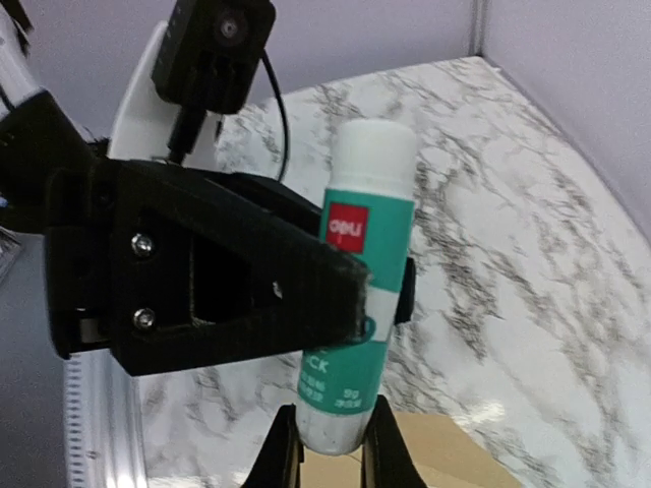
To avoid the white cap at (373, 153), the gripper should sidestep left.
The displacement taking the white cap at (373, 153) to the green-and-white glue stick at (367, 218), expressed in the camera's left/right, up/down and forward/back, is 0.2 cm left, 1.3 cm down and 0.4 cm back.
